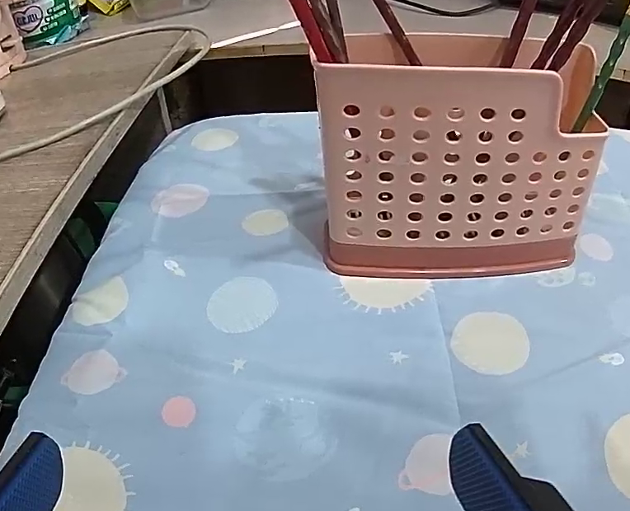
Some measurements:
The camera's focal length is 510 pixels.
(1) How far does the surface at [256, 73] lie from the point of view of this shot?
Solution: About 63.8 centimetres from the camera.
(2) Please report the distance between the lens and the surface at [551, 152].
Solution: About 27.6 centimetres from the camera.
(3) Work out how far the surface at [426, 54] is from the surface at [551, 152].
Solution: I'd say 9.7 centimetres.
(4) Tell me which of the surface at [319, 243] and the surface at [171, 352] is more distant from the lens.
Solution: the surface at [319, 243]
